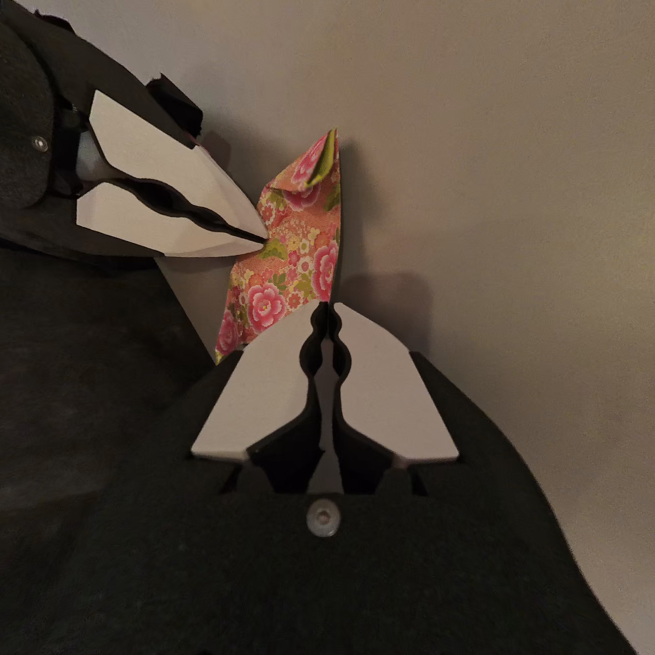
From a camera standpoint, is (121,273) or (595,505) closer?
(595,505)

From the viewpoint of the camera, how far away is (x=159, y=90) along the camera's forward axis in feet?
0.439

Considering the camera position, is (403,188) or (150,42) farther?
(150,42)

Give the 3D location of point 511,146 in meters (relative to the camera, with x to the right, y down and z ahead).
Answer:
(0.070, -0.069, 0.105)

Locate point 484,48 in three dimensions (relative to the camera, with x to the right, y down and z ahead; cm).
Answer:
(6.0, -10.7, 10.6)

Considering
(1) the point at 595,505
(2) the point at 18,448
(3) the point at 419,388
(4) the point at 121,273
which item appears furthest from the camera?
(4) the point at 121,273

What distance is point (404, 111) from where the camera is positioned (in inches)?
4.86

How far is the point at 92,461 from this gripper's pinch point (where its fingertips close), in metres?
0.166

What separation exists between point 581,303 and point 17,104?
9.28 inches

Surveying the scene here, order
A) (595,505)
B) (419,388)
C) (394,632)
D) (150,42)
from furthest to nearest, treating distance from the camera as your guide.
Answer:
(150,42) → (595,505) → (419,388) → (394,632)

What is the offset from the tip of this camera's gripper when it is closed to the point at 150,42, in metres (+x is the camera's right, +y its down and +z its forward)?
(-0.137, -0.211, 0.071)

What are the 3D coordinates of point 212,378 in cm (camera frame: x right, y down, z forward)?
(-3.4, 1.5, 8.2)

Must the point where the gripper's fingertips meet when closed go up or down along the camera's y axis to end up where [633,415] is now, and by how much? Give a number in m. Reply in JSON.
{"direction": "down", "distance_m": 0.041}

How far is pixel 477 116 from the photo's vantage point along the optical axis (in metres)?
0.109

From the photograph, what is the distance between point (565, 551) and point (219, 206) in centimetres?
17.6

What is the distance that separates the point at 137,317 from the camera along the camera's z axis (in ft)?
0.856

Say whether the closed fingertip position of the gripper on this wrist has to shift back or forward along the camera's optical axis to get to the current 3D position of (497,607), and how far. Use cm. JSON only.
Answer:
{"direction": "back", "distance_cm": 10.3}

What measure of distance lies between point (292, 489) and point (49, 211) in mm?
207

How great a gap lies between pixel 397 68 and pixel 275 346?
135mm

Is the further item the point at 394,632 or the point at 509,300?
the point at 509,300

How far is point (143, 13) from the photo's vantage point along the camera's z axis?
0.215 m

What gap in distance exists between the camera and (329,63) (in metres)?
0.140

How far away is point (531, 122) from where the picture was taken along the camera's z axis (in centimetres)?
10.1

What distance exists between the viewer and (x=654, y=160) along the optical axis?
0.284 feet

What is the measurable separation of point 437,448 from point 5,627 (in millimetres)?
226

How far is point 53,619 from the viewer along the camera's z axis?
0.134ft

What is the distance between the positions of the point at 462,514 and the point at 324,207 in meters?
0.136
